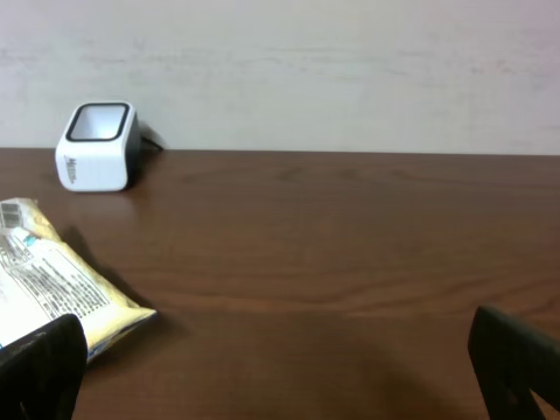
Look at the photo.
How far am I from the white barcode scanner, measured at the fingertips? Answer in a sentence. It's 44.1 cm.
